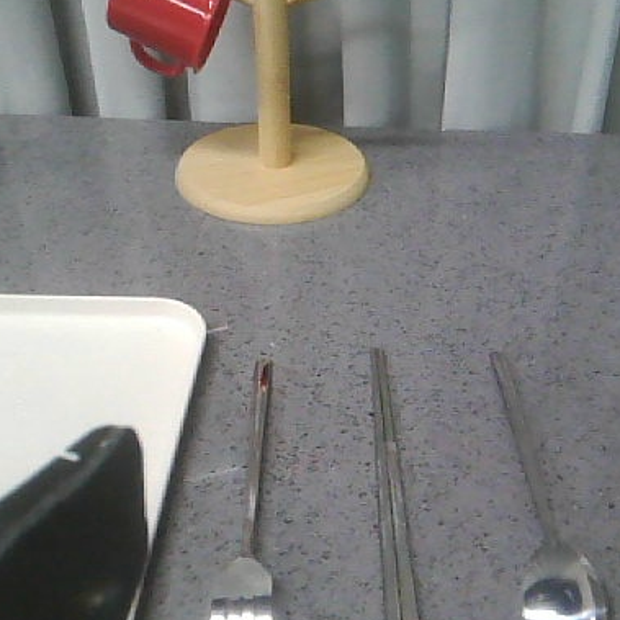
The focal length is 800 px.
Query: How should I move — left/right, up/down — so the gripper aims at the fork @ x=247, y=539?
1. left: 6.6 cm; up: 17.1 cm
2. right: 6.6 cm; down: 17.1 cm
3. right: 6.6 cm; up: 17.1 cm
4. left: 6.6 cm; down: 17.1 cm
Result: 4. left: 6.6 cm; down: 17.1 cm
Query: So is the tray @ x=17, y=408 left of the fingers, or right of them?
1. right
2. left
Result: 2. left
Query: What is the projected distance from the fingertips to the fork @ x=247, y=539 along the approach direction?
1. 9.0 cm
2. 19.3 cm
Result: 2. 19.3 cm
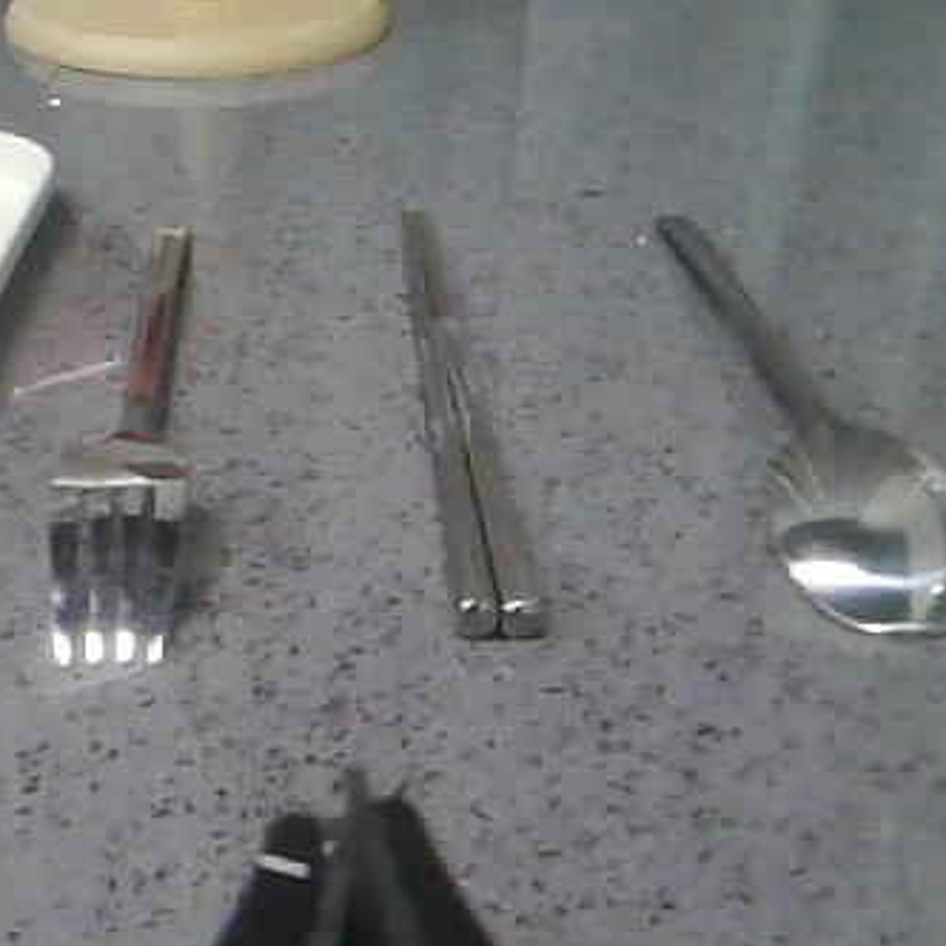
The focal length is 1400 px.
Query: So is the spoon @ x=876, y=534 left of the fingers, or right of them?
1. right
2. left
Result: 1. right
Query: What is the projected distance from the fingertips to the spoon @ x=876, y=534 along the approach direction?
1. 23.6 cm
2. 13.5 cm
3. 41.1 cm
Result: 2. 13.5 cm
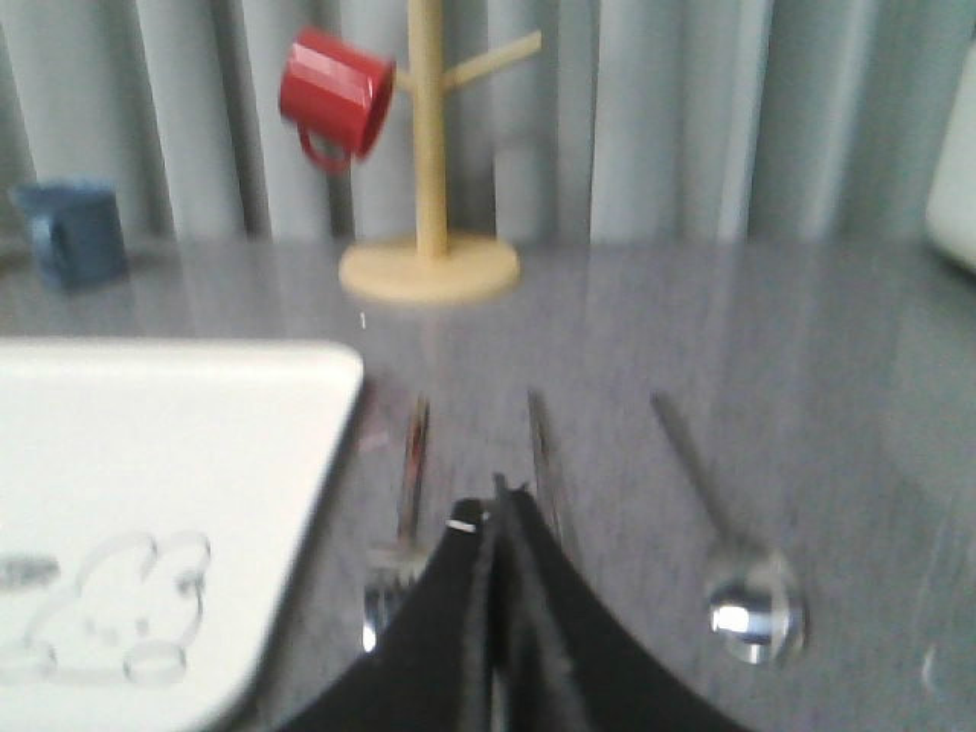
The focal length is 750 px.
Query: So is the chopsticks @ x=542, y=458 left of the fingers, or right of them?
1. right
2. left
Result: 1. right
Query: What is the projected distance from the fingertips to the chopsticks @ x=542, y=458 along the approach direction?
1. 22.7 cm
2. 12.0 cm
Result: 1. 22.7 cm
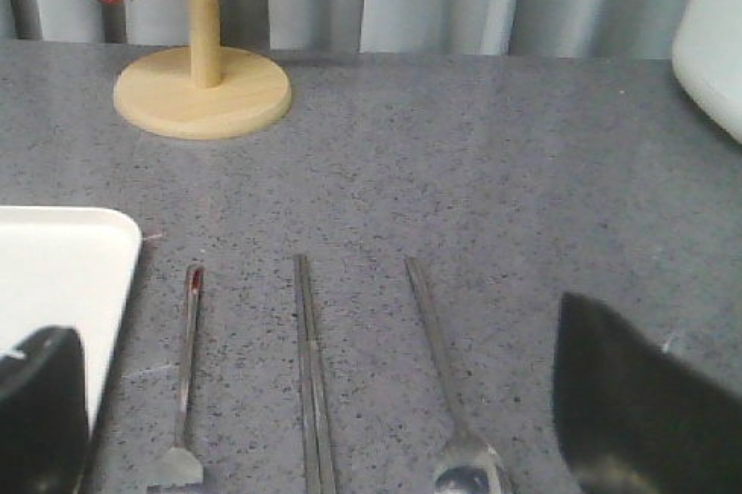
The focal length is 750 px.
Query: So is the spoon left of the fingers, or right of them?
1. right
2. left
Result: 1. right
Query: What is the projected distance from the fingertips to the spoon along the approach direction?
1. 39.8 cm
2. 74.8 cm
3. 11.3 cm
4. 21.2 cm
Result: 4. 21.2 cm
